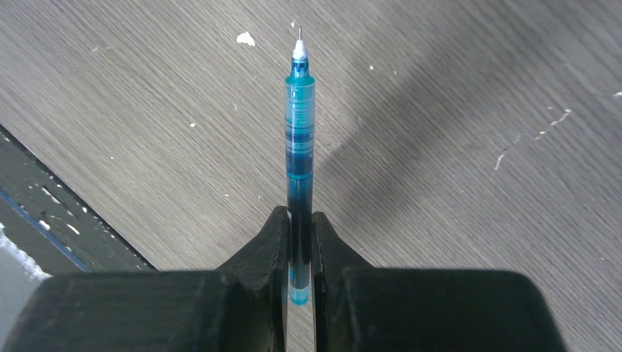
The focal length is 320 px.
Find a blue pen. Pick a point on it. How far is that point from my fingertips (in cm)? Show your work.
Where the fingertips would meet: at (300, 218), depth ≈ 14.9 cm
Blue pen: at (298, 82), depth ≈ 9.2 cm
Forward = object depth - fingertip depth = 9.2 - 14.9 = -5.7 cm
Right of the fingertips ≈ 0.1 cm
Down from the fingertips ≈ -4.6 cm
Straight-line distance = √(forward² + right² + down²) = √((-5.7)² + 0.1² + (-4.6)²) = 7.3 cm
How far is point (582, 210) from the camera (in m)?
0.152
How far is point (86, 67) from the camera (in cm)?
20.3
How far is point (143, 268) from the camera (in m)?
0.263
